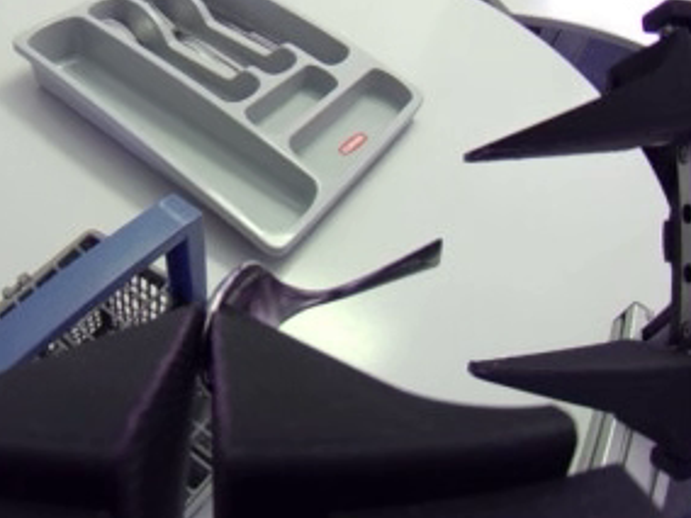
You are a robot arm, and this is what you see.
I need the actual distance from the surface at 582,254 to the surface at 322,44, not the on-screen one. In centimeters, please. Around 37.6 centimeters, point to point.
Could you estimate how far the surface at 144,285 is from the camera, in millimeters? Approximately 275 millimeters.
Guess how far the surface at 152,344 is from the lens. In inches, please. The depth is 3.1 inches.
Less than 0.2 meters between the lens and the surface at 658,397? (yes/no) yes
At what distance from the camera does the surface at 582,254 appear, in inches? Close to 22.0 inches.
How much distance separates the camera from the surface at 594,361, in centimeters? Somewhere near 15.0 centimeters.
